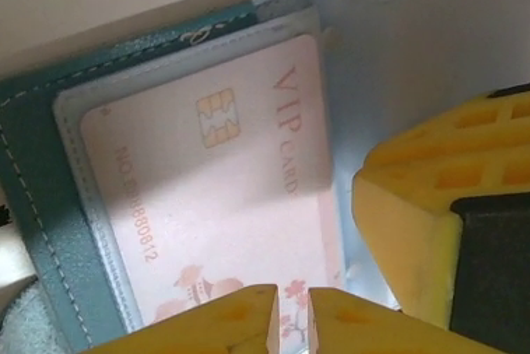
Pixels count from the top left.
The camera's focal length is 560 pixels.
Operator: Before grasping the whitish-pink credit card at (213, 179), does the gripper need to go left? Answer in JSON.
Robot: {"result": true}
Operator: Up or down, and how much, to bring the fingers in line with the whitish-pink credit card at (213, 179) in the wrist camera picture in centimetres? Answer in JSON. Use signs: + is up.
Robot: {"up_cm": 0.6}
